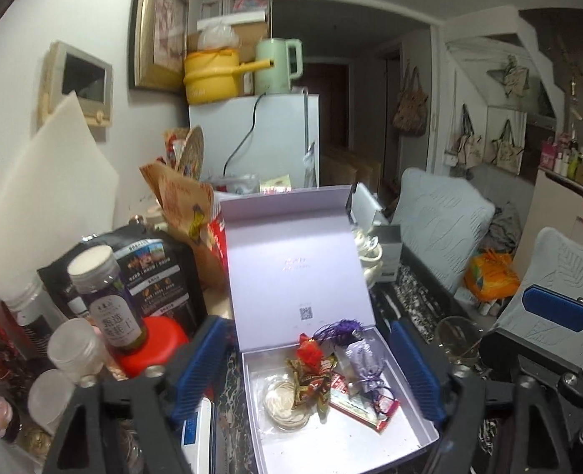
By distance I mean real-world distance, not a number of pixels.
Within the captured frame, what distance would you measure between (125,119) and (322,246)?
1.996 feet

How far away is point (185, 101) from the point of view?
1.02 m

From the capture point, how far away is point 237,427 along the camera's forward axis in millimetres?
293

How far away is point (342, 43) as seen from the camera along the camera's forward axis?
2366mm

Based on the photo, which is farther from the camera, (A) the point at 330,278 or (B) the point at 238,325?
(A) the point at 330,278

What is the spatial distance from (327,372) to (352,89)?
4017mm

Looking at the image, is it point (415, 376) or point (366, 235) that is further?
point (366, 235)

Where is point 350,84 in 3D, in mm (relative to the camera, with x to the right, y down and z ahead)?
(857, -2346, 3351)

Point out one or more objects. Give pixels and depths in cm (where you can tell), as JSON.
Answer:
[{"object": "glossy amber bottle", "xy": [111, 300], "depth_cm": 21.0}, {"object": "pale lilac cardboard box", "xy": [340, 464], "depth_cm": 23.2}, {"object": "round clear plastic dish", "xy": [284, 404]}, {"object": "mint-green kettle", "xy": [278, 66]}, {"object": "smooth yellow pot", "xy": [211, 75], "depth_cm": 76.5}]

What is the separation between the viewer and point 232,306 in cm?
39.6

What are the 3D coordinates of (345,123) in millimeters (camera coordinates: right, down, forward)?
(822, -1782, 3645)

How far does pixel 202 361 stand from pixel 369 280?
0.43m

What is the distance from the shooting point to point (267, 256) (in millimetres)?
425

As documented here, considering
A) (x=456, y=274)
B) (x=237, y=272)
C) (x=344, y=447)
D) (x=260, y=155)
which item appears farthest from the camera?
(x=260, y=155)

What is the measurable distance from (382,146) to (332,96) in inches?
47.41

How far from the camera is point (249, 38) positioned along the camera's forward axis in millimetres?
876

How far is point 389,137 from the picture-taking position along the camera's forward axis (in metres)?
2.83

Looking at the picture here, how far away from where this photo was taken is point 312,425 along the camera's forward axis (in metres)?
0.29
